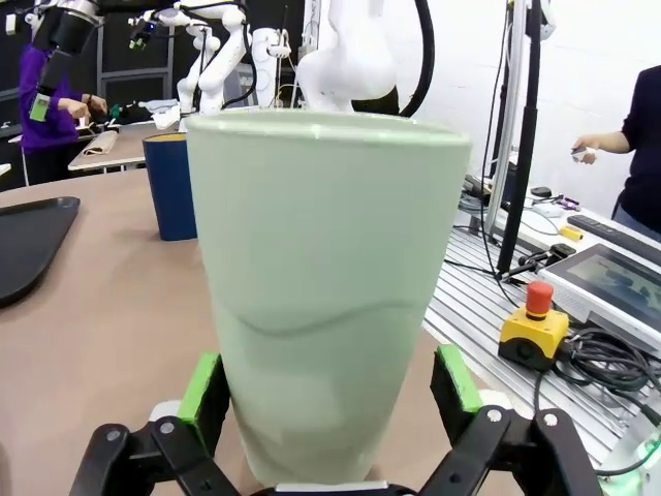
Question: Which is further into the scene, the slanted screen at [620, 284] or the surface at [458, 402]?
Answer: The slanted screen at [620, 284] is the more distant one.

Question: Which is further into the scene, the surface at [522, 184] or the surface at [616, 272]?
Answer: The surface at [616, 272] is the more distant one.

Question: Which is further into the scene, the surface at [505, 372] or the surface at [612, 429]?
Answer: The surface at [505, 372] is the more distant one.

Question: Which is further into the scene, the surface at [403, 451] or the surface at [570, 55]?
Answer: The surface at [570, 55] is the more distant one.

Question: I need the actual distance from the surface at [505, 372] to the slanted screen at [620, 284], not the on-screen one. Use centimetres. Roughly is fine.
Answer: About 35 centimetres apart.

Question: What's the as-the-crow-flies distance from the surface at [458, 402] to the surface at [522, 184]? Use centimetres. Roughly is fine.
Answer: Roughly 51 centimetres.

